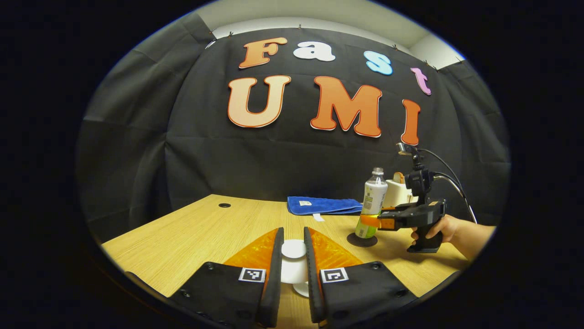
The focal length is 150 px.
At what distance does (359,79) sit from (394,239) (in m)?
0.830

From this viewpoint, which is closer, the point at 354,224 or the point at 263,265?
the point at 263,265

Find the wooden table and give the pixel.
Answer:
[205,233]

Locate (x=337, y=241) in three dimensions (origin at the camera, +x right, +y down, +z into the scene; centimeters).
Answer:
(12.9, 24.5, 35.9)

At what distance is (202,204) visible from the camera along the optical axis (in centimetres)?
54.0

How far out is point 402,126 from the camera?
23.35 inches

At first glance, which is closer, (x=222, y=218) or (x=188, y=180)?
(x=222, y=218)

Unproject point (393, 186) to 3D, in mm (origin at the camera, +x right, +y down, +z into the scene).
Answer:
(460, 100, 552)

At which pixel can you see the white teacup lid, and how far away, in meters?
(294, 249), 0.104 meters

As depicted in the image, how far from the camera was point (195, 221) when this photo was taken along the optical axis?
374mm

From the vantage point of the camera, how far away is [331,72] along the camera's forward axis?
58.9cm

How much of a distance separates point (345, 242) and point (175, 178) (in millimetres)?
833

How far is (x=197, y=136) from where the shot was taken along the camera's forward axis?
1.983 ft

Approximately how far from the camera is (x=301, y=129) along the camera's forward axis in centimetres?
64.2

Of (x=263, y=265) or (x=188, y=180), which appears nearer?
(x=263, y=265)

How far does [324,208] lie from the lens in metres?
0.595

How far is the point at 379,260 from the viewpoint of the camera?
9.20 inches

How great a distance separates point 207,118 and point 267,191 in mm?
521

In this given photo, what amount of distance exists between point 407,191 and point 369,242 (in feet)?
1.073
